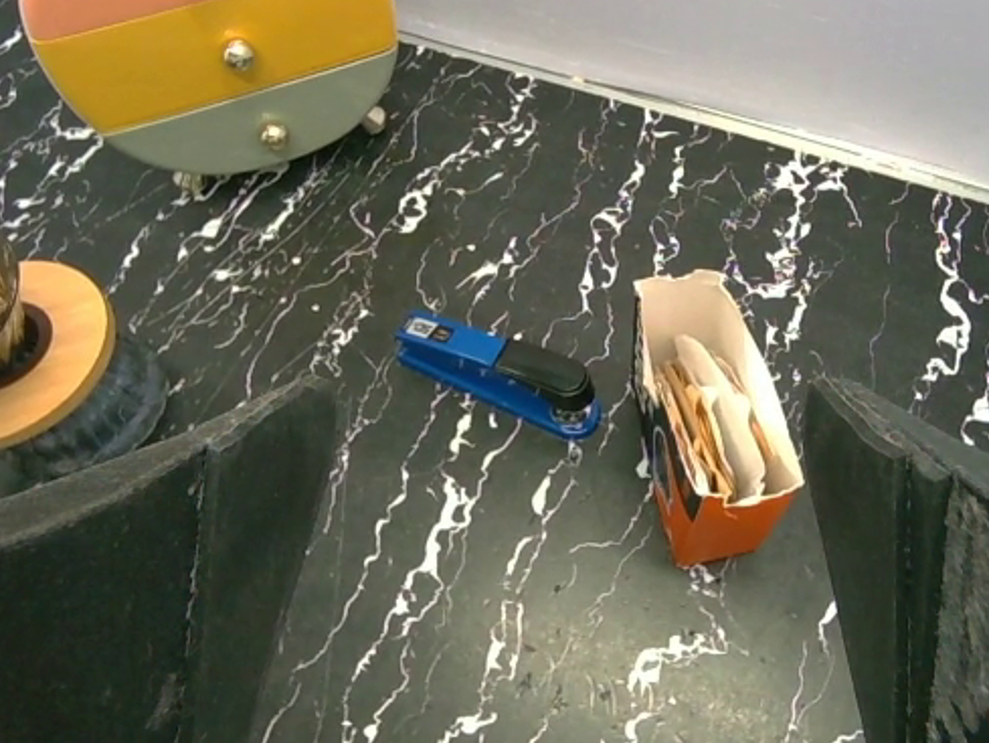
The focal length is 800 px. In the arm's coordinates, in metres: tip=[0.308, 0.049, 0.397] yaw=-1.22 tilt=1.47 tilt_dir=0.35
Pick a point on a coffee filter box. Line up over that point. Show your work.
Coffee filter box: at (716, 440)
Spot straight below the gripper: (583, 691)
Gap right in the image ≈ 0.072 m
Gap up in the image ≈ 0.107 m
Image right, in the arm's axes = (cos(yaw), sin(yaw)) = (cos(-1.22), sin(-1.22)) = (0.344, -0.939)
Image up, in the arm's axes = (-sin(yaw), cos(yaw)) = (0.939, 0.344)
Move = gap right × image right + gap up × image up = 0.072 × (0.344, -0.939) + 0.107 × (0.939, 0.344) = (0.125, -0.031) m
Target = tip + move = (0.308, 0.049) + (0.125, -0.031) = (0.433, 0.018) m
Distance to move = √(0.125² + (-0.031)²) = 0.129 m
Lined up to begin with (within 0.02 m)? 0.129 ≥ 0.02, so no
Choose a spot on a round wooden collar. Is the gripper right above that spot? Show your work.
Round wooden collar: at (7, 416)
Spot straight below the gripper: (583, 691)
Gap right in the image ≈ -0.318 m
Gap up in the image ≈ 0.123 m
Image right, in the arm's axes = (cos(yaw), sin(yaw)) = (cos(-1.22), sin(-1.22)) = (0.344, -0.939)
Image up, in the arm's axes = (-sin(yaw), cos(yaw)) = (0.939, 0.344)
Move = gap right × image right + gap up × image up = -0.318 × (0.344, -0.939) + 0.123 × (0.939, 0.344) = (0.006, 0.341) m
Target = tip + move = (0.308, 0.049) + (0.006, 0.341) = (0.314, 0.390) m
Distance to move = √(0.006² + 0.341²) = 0.341 m
Lined up (within 0.02 m)? 0.341 ≥ 0.02, so no
